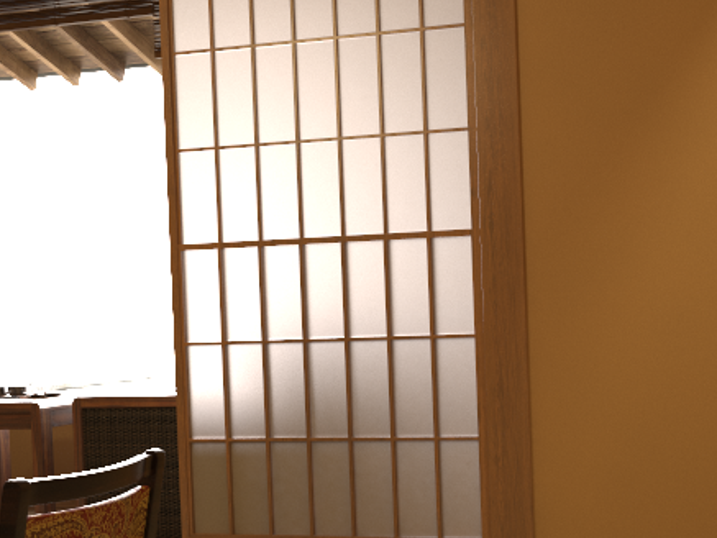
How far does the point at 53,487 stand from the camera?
237 cm

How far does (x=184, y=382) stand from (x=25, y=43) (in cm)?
409

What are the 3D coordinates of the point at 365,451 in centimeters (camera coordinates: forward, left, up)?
(667, -3, -84)

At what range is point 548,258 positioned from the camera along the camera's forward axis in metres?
4.05

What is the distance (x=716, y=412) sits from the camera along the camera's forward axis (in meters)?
3.88

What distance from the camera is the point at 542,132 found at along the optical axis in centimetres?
406

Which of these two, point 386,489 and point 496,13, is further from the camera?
point 386,489

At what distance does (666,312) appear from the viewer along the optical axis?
3932 millimetres

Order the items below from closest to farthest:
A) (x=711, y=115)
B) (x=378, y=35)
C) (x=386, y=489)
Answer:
(x=711, y=115)
(x=378, y=35)
(x=386, y=489)

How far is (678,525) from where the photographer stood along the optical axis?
3.91 metres

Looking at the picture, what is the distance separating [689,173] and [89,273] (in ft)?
33.3

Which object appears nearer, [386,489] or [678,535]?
[678,535]

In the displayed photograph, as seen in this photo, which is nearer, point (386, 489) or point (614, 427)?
point (614, 427)

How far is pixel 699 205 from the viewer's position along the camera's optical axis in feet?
12.8

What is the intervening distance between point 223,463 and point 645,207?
327cm

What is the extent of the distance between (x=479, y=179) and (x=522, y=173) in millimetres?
123

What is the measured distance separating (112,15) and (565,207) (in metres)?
3.14

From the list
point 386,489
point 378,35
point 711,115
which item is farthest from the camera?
point 386,489

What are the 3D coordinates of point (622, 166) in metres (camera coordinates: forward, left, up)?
(3.98, -0.72, 0.28)

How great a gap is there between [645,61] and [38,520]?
7.50 ft

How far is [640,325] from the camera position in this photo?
396 centimetres

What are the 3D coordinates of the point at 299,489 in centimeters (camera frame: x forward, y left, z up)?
(668, 27, -102)

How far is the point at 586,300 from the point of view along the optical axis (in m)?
4.01
